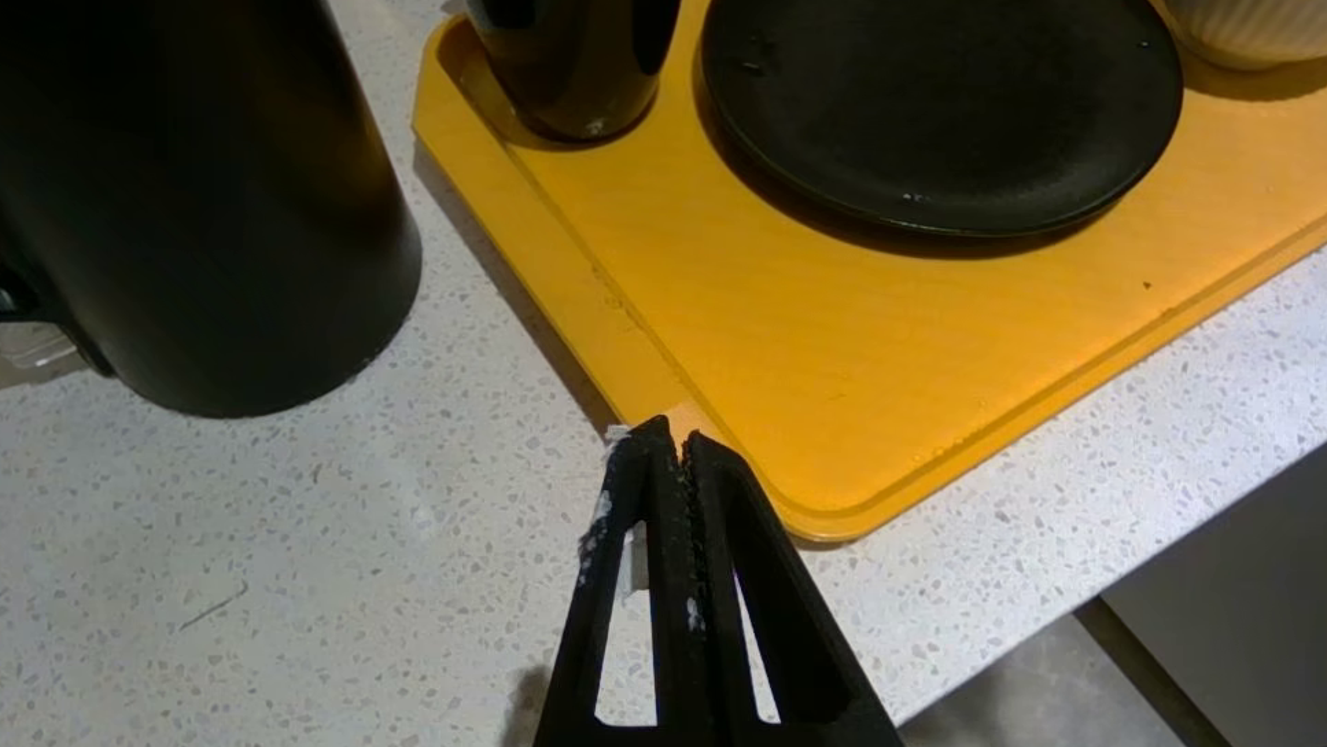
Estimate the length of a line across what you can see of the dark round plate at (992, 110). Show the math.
Physical size ≈ 20.2 cm
Opposite edges: (712, 110), (1179, 110)
Apparent size = 1179 − 712 = 467 px
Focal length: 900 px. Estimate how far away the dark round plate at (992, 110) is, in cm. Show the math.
Depth = focal length × physical size / apparent size = 900 × 20.2 / 467 = 38.9 cm
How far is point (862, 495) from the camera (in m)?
0.33
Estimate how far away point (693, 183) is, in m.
0.40
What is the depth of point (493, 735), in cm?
29.5
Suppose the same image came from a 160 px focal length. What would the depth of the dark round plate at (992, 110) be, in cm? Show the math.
Depth = focal length × physical size / apparent size = 160 × 20.2 / 467 = 6.9 cm
